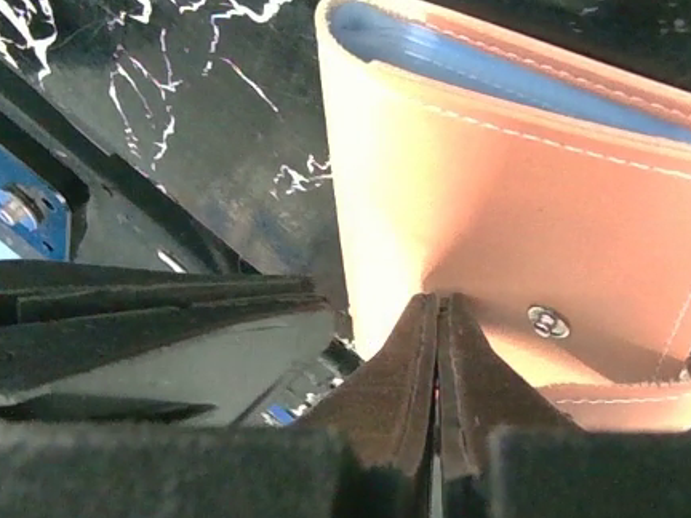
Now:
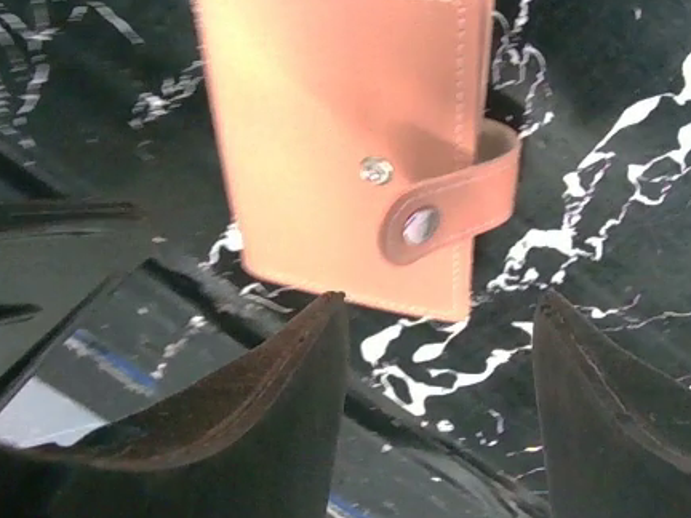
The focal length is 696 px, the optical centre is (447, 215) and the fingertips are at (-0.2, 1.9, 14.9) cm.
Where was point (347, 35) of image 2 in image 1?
[537, 199]
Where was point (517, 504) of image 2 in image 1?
out of view
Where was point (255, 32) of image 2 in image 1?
[399, 166]
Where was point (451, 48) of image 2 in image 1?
out of view
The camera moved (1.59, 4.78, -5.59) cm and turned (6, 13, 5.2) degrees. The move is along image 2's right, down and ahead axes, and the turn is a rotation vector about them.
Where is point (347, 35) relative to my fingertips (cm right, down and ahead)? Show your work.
Match in image 1: (537, 199)
Lens distortion: small
Corrected for the turn = (537, 199) rotated by (-6, -13, -5.2) degrees = (380, 271)
Parallax in y = 271 - 35 = 236 px
Pixels from centre = 271 - 215 = 56 px
Depth = (focal length * move down - pixels from centre * move ahead) / parallax = (696 * 4.78 - 56 * (-5.59)) / 236 = (3326.88 - (-313.04)) / 236 = 3639.92 / 236 = 15.4 cm
Right of the camera = (x - centre x) * depth / focal length = (347 - 447) * 15.4 / 696 = -2.2 cm
Down from the camera = (y - centre y) * depth / focal length = (35 - 215) * 15.4 / 696 = -4.0 cm
Offset = (right, down, depth) - fingertips = (-2.2, -4.0, 15.4) - (-0.2, 1.9, 14.9) = (-2.0, -5.9, 0.5) cm
Between the fingers? no
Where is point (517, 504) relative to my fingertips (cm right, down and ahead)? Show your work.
Match in image 1: out of view, so can't triangulate
Depth ~ 30.2 cm
Right of the camera = (x - centre x) * depth / focal length = (517 - 447) * 30.2 / 696 = 3.0 cm
Down from the camera = (y - centre y) * depth / focal length = (504 - 215) * 30.2 / 696 = 12.5 cm
Offset = (right, down, depth) - fingertips = (3.0, 12.5, 30.2) - (-0.2, 1.9, 14.9) = (3.2, 10.6, 15.3) cm
Between the fingers? no
